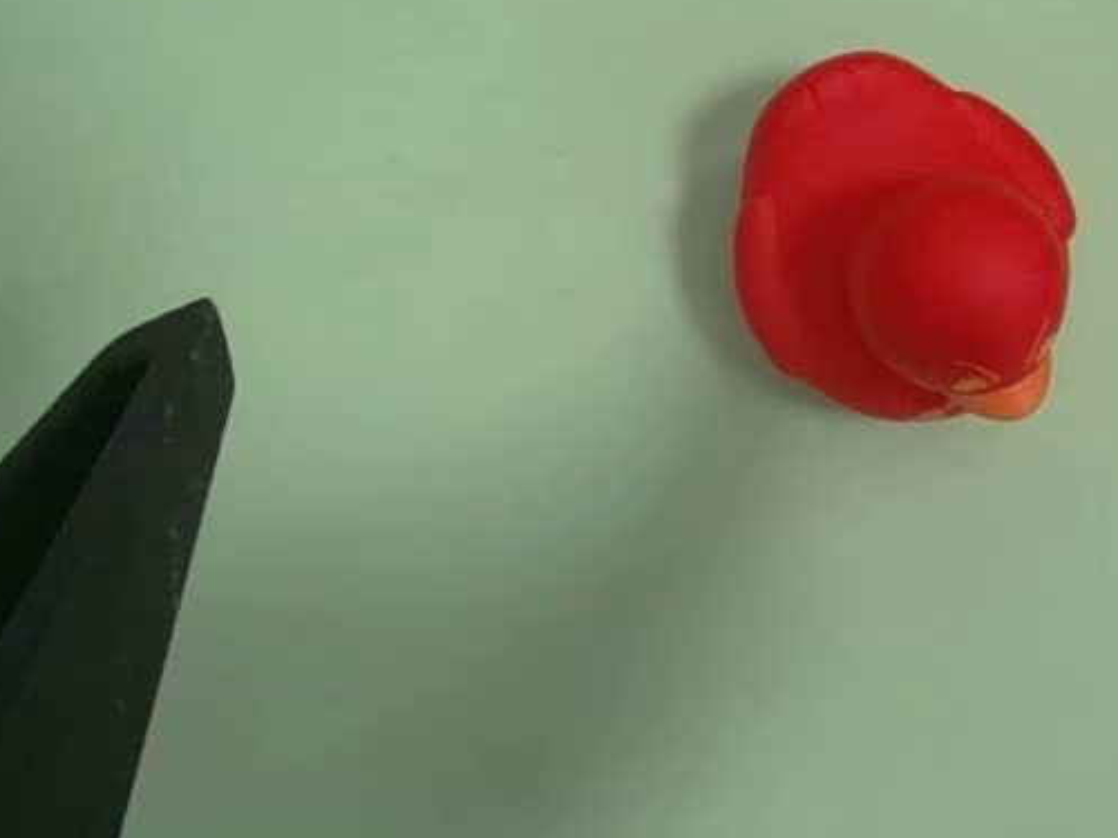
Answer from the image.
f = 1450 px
Query: If the small red duck toy at [908, 206] had to go to where the green tray at [799, 776] is, what would the move be in the camera's left/right, up/down and forward/back directions? (in centimeters)
Result: 1.0 cm to the left; 7.8 cm down; 3.2 cm forward.
Query: At a 6.4 cm opening, is the small red duck toy too wide for the gripper fingers?
Result: No.
